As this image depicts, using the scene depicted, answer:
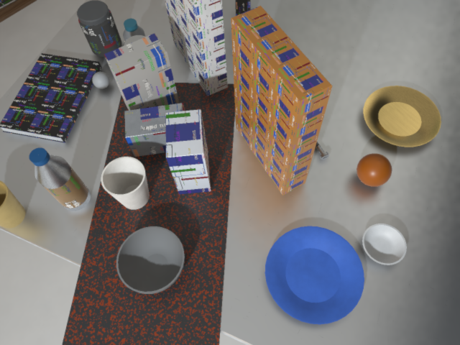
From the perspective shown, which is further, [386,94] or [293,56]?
[386,94]

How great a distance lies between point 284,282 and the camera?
0.734 m

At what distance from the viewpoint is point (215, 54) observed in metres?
0.849

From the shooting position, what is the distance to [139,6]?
1110mm

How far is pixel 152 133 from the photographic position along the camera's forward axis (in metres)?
0.812

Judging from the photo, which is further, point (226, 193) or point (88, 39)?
point (88, 39)

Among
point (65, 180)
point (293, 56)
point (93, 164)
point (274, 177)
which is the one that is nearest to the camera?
point (293, 56)

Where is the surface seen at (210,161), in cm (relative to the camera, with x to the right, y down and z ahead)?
(-4.1, -2.4, 86.6)

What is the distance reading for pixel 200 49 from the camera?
0.818 m

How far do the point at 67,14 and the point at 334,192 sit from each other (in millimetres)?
1817

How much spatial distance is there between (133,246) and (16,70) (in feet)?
4.993

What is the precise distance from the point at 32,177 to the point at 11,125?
143 millimetres

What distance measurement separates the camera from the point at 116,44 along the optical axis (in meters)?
1.007

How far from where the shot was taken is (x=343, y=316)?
2.264ft

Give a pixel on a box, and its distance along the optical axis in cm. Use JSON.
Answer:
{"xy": [148, 129], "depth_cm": 81.7}

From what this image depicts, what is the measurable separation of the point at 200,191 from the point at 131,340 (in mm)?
304

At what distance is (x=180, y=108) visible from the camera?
83.8cm

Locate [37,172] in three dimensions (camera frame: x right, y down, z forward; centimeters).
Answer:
(-34.0, 0.1, 71.0)
